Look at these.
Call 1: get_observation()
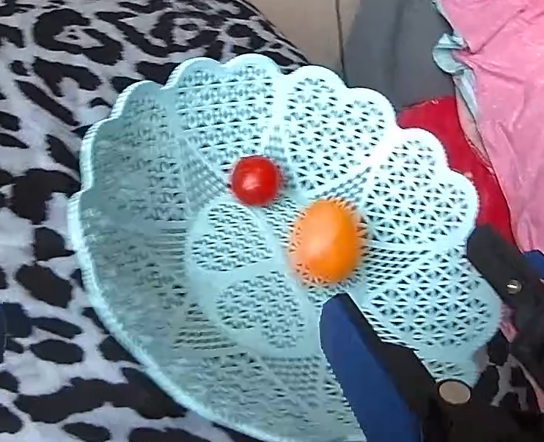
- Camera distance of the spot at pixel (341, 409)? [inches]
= 7.1
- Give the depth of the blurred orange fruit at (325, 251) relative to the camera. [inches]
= 9.1
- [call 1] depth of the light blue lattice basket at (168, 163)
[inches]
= 9.4
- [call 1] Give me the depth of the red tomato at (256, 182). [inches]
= 9.8
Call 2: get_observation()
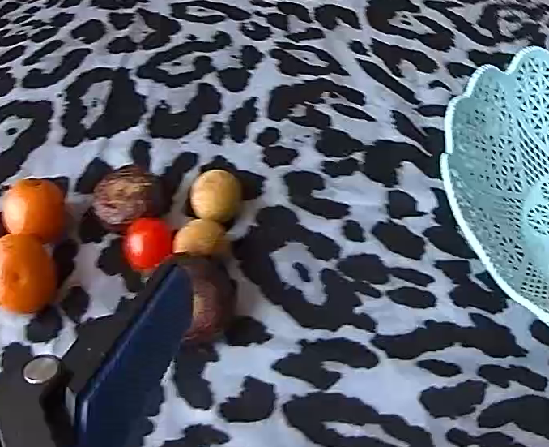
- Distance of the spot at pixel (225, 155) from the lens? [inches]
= 11.9
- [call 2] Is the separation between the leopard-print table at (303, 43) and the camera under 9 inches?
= No.
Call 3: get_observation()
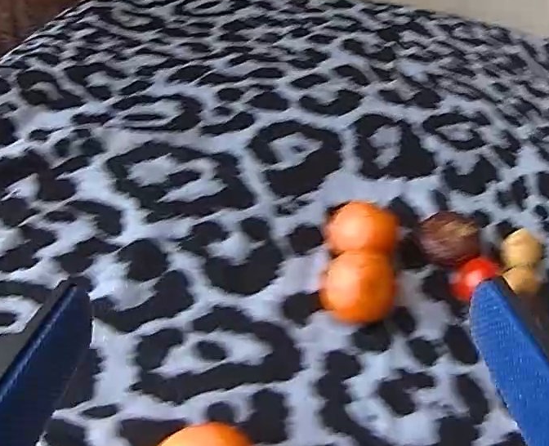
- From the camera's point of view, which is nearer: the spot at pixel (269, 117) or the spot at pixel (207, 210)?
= spot at pixel (207, 210)
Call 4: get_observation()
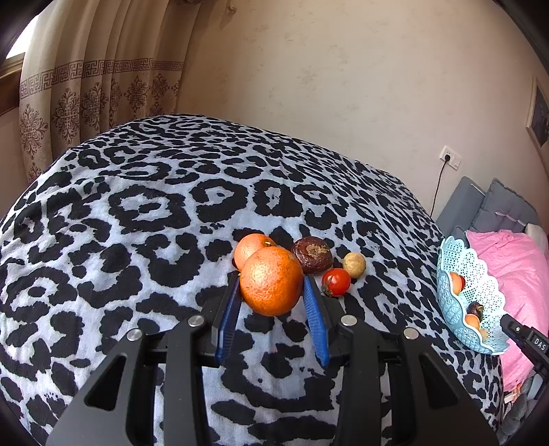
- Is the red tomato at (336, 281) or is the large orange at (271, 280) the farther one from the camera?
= red tomato
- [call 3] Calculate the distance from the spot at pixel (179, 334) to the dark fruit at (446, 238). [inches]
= 6.4
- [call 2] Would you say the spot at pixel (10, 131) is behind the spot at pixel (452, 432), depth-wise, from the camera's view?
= Yes.
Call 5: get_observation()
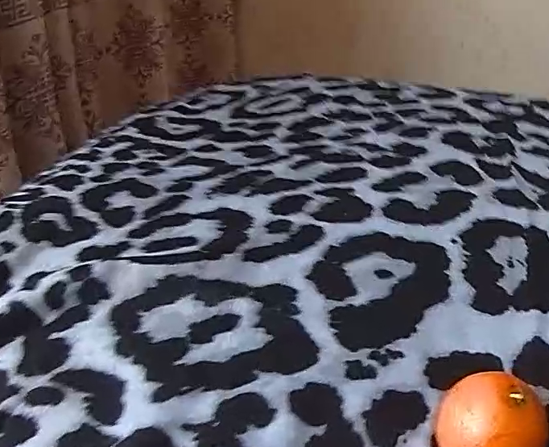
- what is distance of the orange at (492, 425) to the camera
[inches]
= 5.3
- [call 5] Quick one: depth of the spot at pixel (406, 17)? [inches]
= 36.8
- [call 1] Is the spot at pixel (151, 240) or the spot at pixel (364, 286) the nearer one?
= spot at pixel (151, 240)
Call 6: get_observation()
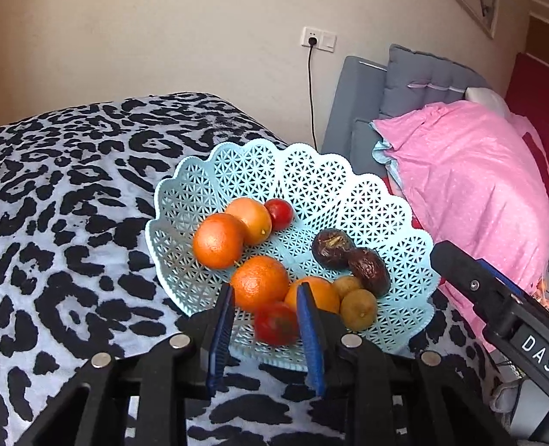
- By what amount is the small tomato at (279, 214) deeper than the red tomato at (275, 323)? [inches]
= 3.7
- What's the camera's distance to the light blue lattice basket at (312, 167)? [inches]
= 10.7
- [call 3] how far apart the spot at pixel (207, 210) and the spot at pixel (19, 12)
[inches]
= 24.4
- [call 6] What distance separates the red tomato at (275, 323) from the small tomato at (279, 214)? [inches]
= 4.4
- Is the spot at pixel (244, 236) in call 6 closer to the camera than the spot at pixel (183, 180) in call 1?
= Yes.
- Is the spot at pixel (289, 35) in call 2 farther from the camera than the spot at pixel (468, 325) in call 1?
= Yes.
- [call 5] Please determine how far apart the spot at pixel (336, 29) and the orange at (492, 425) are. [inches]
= 39.5
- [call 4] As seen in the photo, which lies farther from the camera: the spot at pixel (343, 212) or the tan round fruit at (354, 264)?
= spot at pixel (343, 212)
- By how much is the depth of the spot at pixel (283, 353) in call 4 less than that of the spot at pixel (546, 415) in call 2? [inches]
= 2.2
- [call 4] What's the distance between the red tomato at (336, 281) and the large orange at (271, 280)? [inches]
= 3.7
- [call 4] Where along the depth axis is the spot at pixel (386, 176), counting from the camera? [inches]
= 20.1
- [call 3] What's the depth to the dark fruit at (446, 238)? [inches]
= 11.5
